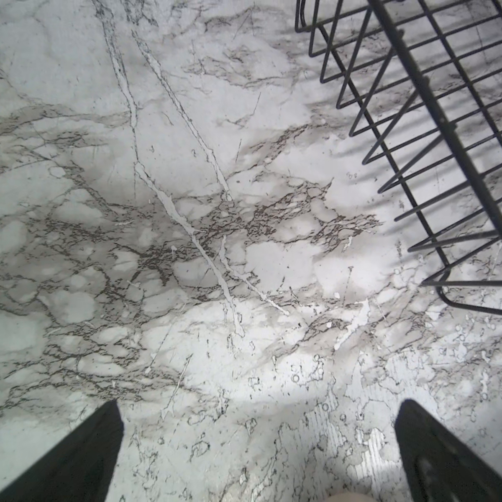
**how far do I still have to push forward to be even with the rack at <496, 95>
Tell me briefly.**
25.8 centimetres forward.

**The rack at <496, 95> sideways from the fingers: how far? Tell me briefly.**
24.5 centimetres to the right, more or less.

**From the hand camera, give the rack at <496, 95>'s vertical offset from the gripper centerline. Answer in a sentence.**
That's 9.7 centimetres up, gripper frame.

